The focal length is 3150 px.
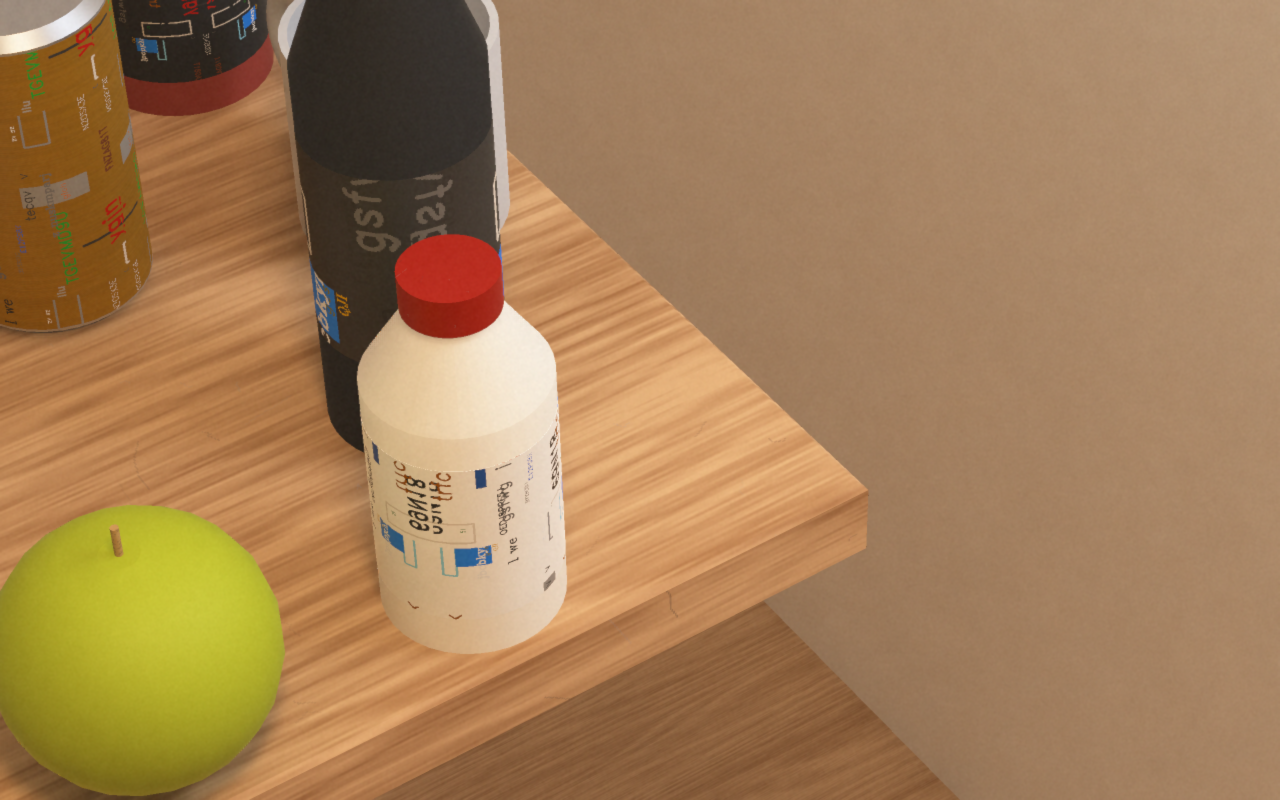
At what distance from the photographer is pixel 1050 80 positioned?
137.6 centimetres

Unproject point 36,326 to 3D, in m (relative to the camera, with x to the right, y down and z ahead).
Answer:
(-0.202, -0.025, 1.053)

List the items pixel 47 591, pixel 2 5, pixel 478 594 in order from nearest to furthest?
pixel 47 591
pixel 478 594
pixel 2 5

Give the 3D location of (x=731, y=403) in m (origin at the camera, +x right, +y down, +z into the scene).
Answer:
(0.030, 0.001, 1.028)

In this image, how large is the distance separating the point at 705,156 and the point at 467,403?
31.96 inches

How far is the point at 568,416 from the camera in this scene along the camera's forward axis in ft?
3.36

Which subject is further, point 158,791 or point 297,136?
point 297,136

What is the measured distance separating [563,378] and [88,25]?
0.19 meters

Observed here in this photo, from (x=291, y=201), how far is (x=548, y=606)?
0.746 feet

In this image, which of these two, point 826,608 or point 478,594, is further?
point 826,608

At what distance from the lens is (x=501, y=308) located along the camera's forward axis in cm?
88.8

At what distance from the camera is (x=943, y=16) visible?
1.43 m

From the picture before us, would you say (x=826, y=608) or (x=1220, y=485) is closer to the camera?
(x=1220, y=485)

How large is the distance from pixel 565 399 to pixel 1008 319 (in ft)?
1.63

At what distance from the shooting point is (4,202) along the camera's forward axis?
3.339ft

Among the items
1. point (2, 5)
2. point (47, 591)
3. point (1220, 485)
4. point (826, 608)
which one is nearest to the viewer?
point (47, 591)

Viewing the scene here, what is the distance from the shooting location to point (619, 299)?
106.7 centimetres

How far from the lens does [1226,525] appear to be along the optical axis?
4.586 feet

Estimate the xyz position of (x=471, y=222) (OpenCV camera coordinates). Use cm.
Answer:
(-5.1, -5.4, 95.7)

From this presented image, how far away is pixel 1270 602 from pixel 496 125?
1.625ft

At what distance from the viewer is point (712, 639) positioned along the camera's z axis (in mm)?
1824

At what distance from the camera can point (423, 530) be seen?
915 millimetres

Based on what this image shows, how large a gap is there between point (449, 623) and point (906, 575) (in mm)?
766
